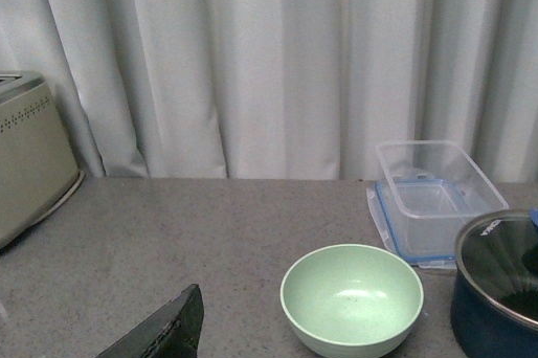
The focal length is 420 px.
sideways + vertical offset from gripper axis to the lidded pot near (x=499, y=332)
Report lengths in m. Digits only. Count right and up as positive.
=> [0.131, -0.198]
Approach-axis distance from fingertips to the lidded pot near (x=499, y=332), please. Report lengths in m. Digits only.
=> 0.169
